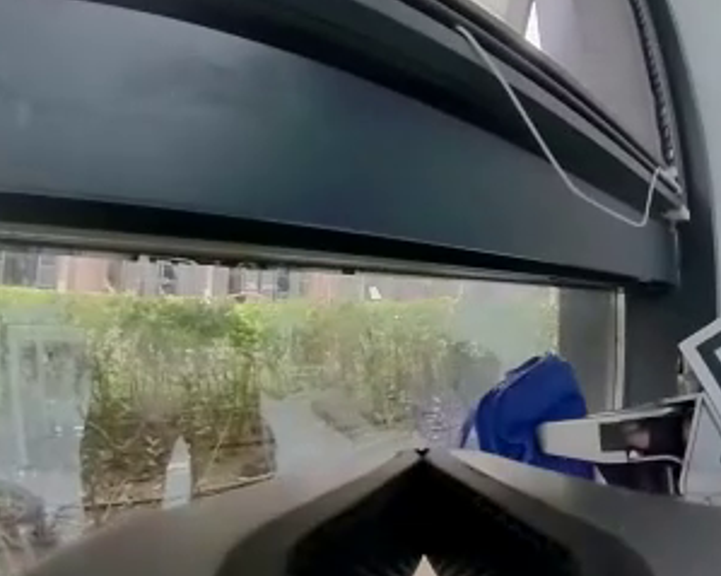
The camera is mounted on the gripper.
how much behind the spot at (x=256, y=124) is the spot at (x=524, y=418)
Roughly 132 mm.
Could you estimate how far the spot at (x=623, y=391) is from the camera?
Roughly 397 mm.
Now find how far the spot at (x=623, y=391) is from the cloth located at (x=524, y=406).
Roughly 270 mm.
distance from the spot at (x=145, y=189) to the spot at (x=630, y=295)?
Roughly 509 mm.
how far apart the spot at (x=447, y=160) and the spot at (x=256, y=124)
Roughly 84 mm.
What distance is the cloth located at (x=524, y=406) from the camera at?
Roughly 250 mm.
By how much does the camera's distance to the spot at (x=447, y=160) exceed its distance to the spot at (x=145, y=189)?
Roughly 55 mm.
